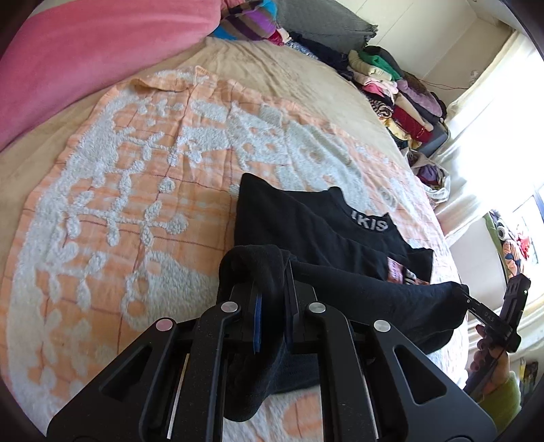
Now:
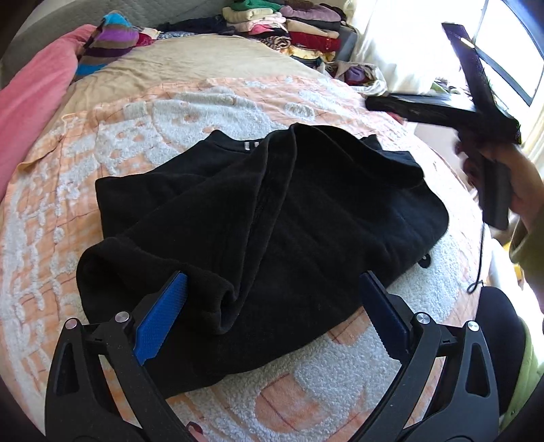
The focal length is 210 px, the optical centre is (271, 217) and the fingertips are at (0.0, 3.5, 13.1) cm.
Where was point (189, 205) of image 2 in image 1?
[330, 252]
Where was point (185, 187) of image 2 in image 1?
[321, 231]
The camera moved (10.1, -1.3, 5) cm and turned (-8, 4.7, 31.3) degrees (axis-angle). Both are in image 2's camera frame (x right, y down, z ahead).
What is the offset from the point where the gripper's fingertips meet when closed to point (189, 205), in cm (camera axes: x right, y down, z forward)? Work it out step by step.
Match in image 1: (330, 252)
Lens distortion: too large to triangulate
Depth by eye ≈ 14.2 cm
Right of the camera ≈ -5.9 cm
Down from the camera ≈ -0.8 cm
Offset = (right, down, depth) - fingertips = (-5.9, -0.8, 14.2) - (0.0, 3.5, 13.1) = (-5.9, -4.3, 1.1) cm
If I closed now, would that point be between the fingertips? no
